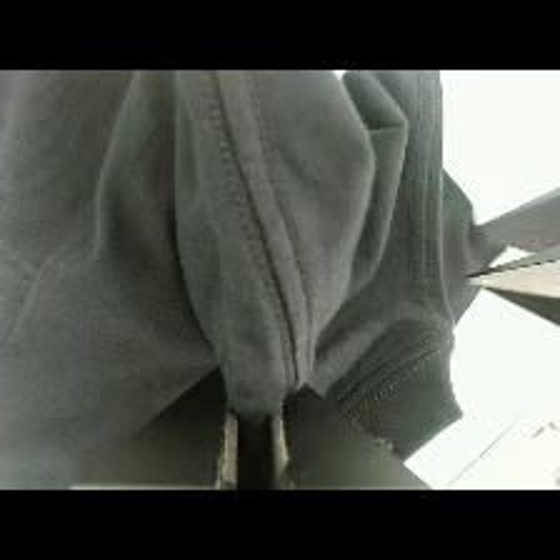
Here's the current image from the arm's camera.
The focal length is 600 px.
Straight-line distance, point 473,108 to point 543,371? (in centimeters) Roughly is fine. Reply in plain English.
The estimated distance from point 543,371 to point 473,108 is 25 centimeters.
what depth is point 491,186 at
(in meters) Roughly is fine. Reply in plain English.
Point 491,186 sits 0.38 meters from the camera.
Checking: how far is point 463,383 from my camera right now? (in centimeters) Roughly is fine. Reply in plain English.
Along the camera's viewing axis, point 463,383 is 43 centimeters out.
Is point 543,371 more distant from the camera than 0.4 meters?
yes
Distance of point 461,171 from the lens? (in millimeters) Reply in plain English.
Along the camera's viewing axis, point 461,171 is 358 millimeters out.
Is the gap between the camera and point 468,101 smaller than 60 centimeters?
yes
